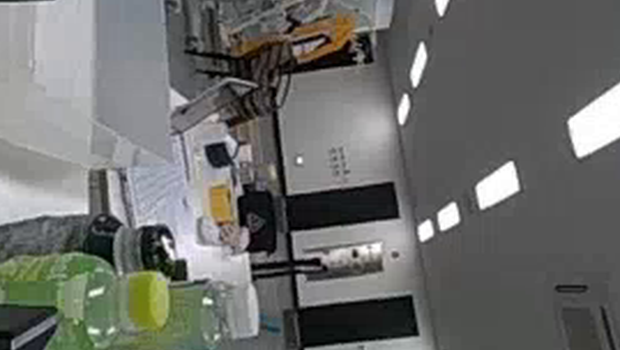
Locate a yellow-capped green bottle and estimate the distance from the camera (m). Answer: 72,298, 0.25 m
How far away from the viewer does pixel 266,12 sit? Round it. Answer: 4.64 m.
